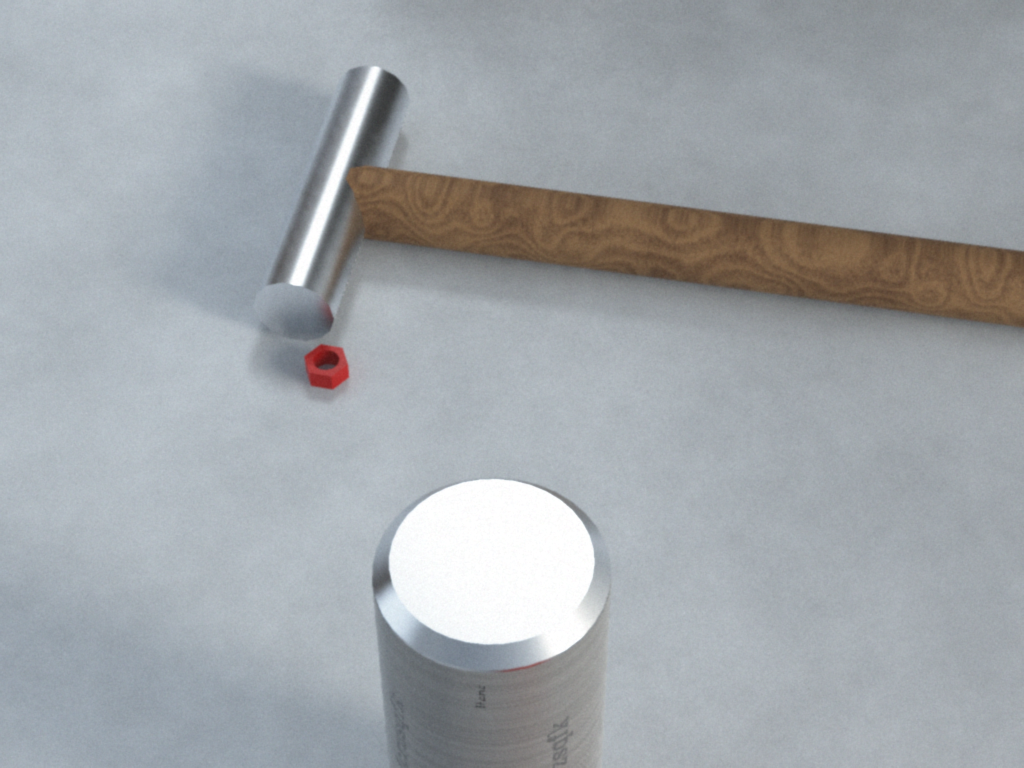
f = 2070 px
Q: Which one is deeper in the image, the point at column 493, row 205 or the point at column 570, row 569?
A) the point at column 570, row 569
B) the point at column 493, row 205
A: B)
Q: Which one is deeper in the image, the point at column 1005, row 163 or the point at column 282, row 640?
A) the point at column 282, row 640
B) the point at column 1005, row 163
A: B)
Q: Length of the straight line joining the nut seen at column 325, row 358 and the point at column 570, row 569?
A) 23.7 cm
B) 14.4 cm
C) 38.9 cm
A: A)
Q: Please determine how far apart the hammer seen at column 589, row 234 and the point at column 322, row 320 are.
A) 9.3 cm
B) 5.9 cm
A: A)
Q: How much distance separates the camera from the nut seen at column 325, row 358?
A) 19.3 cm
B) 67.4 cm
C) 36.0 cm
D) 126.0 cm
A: B)
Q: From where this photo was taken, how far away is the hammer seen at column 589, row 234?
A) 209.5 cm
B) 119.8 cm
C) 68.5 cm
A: C)
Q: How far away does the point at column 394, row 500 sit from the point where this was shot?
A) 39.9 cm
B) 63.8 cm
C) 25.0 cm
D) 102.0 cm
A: B)
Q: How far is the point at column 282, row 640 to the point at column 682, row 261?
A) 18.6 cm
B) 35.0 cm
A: A)
